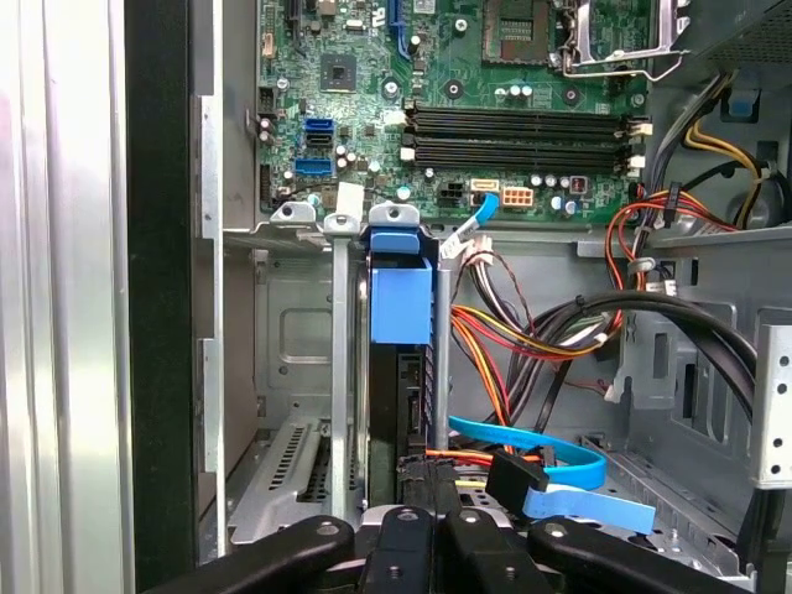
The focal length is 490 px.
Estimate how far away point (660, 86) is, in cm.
32.1
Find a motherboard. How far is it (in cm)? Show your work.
Position in the image: (436, 104)
Opposite edges: (257, 108), (642, 113)
Apparent size = sqrt((642 - 257)^2 + (113 - 108)^2) = 385 px
True size: about 24.2 cm
Distance = focal length * true size / apparent size = 490 * 24.2 / 385 = 30.8 cm
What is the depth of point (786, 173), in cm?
32.9
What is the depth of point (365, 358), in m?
0.177
